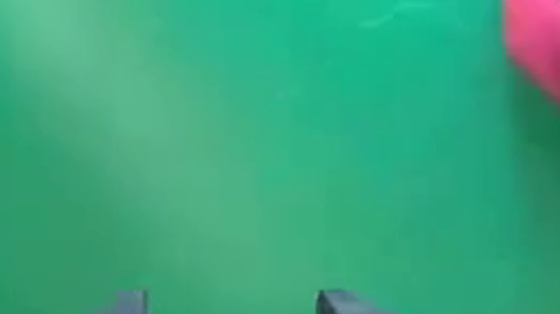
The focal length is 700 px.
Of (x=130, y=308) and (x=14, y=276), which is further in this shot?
(x=14, y=276)

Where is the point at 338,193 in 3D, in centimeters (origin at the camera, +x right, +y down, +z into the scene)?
(2.4, 1.6, 30.6)

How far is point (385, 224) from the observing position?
0.986 feet

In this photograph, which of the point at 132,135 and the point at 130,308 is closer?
the point at 130,308

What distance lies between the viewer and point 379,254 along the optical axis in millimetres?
297

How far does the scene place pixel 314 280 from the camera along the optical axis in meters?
0.30

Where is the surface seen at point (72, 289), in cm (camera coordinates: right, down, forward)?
(-9.4, 5.9, 30.5)

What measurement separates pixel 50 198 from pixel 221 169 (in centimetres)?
8.2

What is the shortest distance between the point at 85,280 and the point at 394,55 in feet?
0.56

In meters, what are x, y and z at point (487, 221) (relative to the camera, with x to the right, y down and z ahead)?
(0.083, 0.027, 0.297)

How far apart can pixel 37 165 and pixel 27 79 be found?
0.151ft

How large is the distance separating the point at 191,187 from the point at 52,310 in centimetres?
8.4

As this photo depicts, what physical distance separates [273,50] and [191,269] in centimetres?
10.6

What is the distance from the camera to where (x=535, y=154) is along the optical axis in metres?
0.30

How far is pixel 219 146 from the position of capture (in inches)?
12.52

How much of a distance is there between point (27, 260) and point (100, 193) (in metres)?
0.05

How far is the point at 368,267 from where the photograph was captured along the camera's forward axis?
0.971 feet

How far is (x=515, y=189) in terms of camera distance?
30.0 centimetres

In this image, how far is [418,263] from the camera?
0.29m

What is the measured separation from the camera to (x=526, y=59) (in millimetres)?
302
